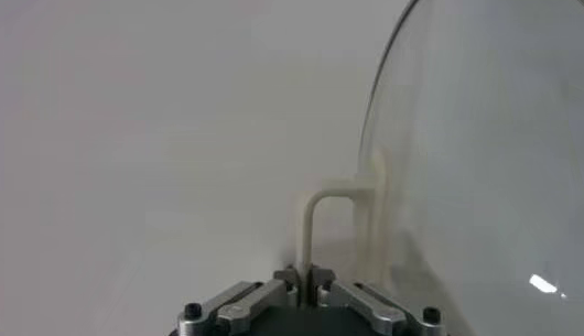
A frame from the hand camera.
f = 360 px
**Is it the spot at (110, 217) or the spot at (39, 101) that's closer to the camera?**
the spot at (39, 101)

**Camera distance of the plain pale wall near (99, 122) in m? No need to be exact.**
0.50 metres

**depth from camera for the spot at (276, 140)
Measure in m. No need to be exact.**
0.54 metres

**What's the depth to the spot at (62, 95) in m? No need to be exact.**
0.48 metres

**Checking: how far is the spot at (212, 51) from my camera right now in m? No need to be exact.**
0.49 metres

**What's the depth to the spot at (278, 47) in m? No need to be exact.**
0.49 metres

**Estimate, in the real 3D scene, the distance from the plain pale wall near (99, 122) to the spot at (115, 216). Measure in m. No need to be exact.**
0.15 metres

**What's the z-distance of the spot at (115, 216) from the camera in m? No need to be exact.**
0.56 metres

